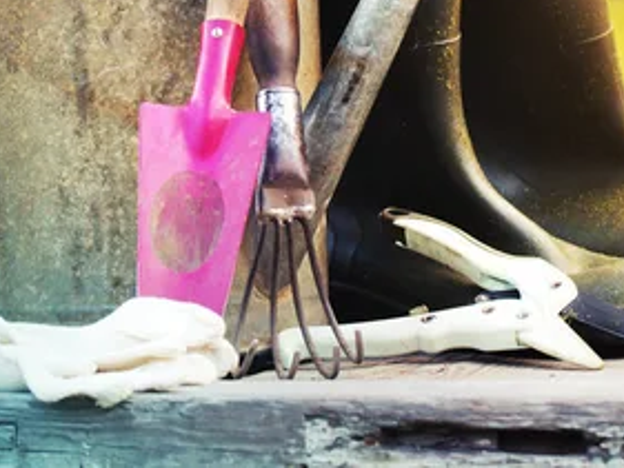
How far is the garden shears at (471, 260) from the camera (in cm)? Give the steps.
Opposite edges: (272, 353), (599, 355)
Real span across the view: about 18.0 cm
Span in the image = sqrt((599 - 272)^2 + (355 - 353)^2) = 327 px
Focal length: about 5270 px
Distance = focal length * real span / span in the image = 5270 * 18.0 / 327 = 290.1 cm
